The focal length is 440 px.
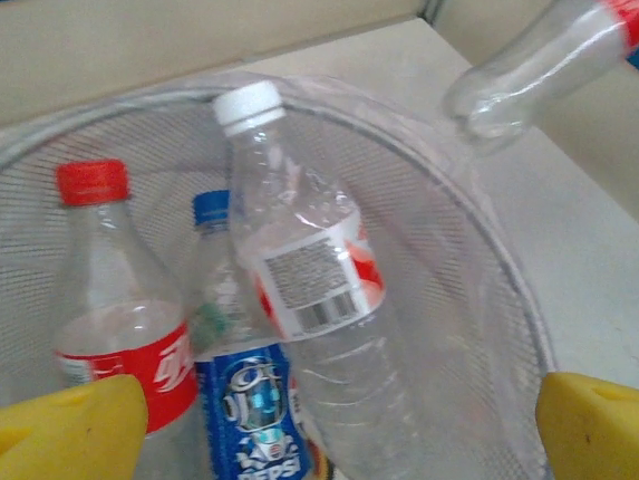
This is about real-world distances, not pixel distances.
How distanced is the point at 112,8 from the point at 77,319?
0.454m

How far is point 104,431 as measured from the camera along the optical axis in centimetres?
8.1

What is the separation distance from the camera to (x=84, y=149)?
0.215m

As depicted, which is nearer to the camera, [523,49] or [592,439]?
[592,439]

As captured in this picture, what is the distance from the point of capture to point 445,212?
20.9cm

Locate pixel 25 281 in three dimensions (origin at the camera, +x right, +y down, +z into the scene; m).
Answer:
(-0.140, 0.020, 0.212)

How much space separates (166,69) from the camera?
619mm

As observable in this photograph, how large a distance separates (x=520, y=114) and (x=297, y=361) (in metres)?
0.234

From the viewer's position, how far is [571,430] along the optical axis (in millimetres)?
80

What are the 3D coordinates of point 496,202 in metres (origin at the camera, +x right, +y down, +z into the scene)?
(0.246, -0.052, 0.598)

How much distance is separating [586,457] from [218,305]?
19.9 centimetres

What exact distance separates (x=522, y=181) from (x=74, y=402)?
0.654 metres

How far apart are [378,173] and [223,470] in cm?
17.8

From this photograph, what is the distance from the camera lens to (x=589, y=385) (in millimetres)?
81

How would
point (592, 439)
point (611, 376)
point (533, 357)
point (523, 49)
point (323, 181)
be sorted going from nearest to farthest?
point (592, 439) < point (533, 357) < point (323, 181) < point (523, 49) < point (611, 376)

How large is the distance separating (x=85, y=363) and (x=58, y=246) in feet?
0.201

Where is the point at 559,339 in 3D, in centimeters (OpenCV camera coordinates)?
(28.1, 11.7, 50.4)

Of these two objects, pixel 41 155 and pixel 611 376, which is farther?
pixel 611 376

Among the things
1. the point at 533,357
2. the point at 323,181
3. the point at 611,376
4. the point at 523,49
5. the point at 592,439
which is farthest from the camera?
the point at 611,376

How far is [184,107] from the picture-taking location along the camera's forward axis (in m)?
0.220

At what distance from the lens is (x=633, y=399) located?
7.5 centimetres

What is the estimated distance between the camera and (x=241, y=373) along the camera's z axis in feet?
0.781

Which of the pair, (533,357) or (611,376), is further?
(611,376)
